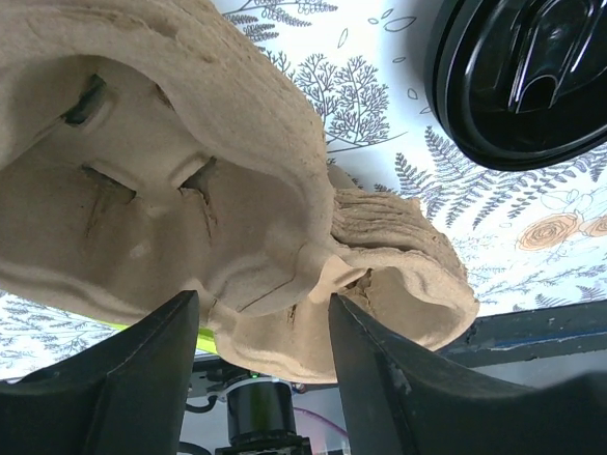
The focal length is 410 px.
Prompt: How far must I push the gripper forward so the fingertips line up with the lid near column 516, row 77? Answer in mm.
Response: 61 millimetres

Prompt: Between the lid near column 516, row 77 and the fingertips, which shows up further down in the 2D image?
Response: The fingertips

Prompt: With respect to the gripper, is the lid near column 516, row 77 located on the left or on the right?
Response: Right

